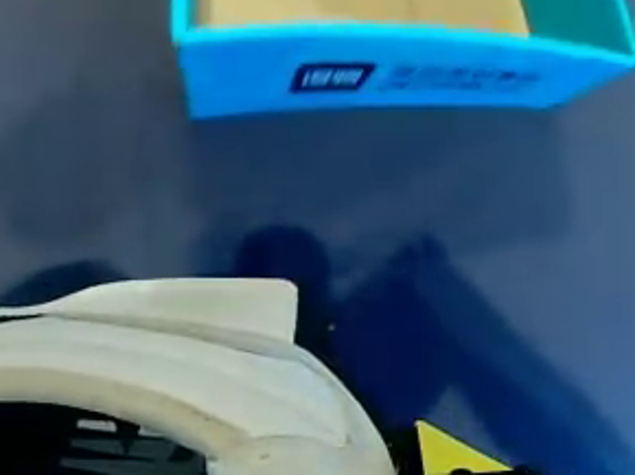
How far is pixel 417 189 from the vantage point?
0.405 m

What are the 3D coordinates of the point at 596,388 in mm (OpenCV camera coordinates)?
(311, 171, 431)

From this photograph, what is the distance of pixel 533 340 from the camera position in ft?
1.371

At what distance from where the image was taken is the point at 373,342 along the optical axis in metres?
0.386

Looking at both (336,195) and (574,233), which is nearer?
(336,195)

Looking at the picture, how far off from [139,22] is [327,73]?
197 millimetres

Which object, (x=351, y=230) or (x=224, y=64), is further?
(x=351, y=230)

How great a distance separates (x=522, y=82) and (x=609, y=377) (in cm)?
34.8

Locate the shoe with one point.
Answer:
(71, 441)

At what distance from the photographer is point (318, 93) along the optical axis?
35.1cm

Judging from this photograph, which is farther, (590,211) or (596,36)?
(590,211)

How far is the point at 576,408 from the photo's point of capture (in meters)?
0.424

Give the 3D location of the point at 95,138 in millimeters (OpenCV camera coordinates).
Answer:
(-190, -83, 354)

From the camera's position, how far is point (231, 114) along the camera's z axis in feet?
1.223

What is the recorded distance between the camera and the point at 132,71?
1.191 ft

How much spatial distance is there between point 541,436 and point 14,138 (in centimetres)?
59.0

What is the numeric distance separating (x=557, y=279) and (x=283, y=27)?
36.3 centimetres

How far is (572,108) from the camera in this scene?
0.452 meters
